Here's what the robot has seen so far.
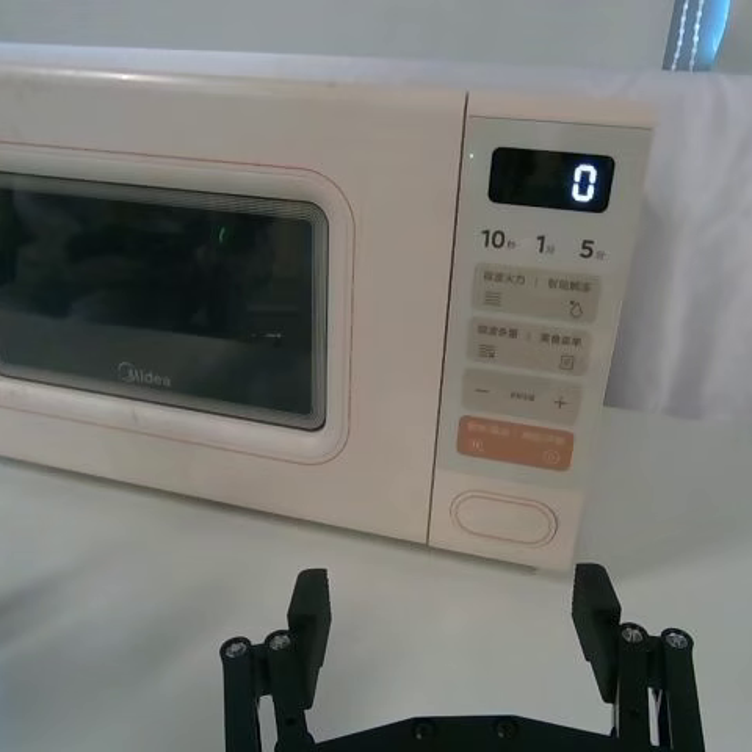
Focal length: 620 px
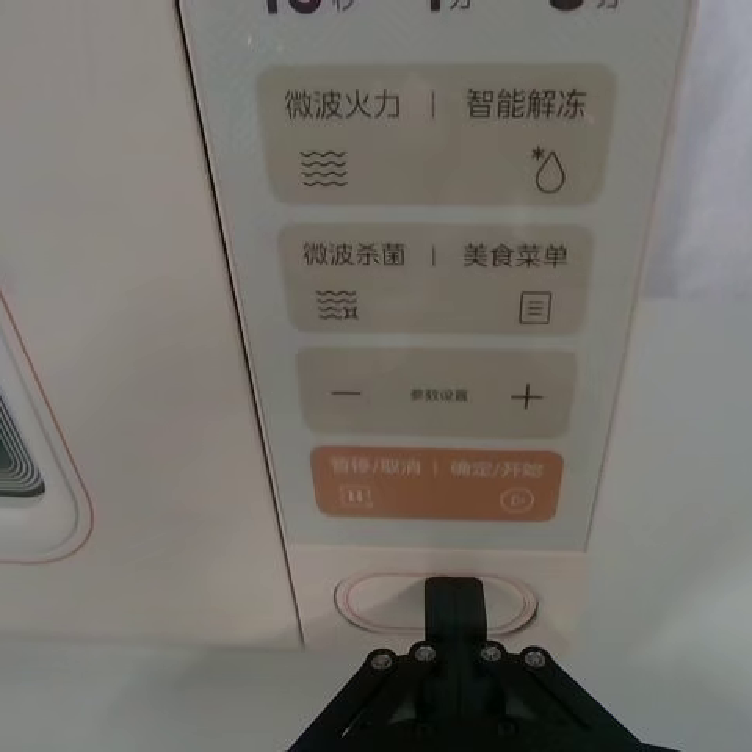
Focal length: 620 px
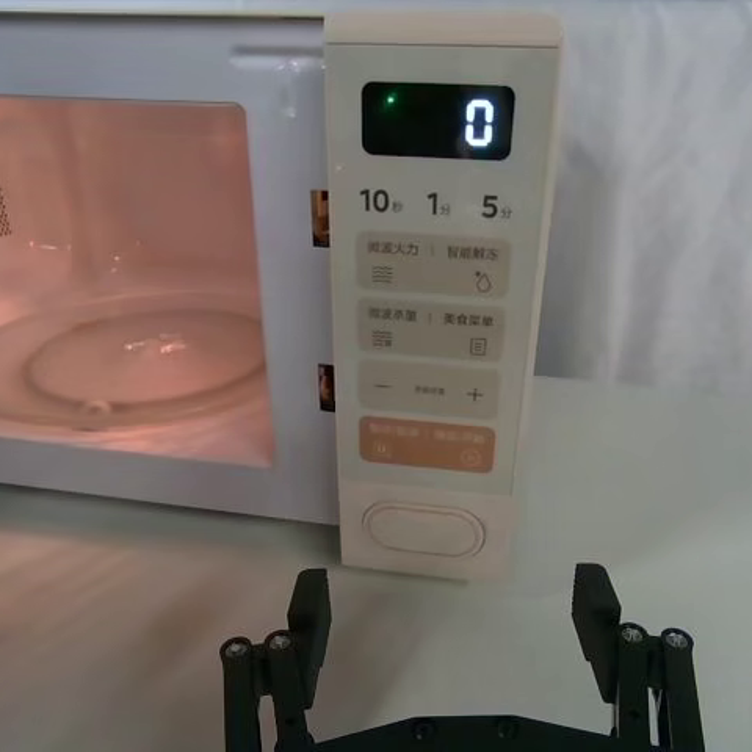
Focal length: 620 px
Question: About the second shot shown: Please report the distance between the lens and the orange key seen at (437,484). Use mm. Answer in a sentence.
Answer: It's 147 millimeters away.

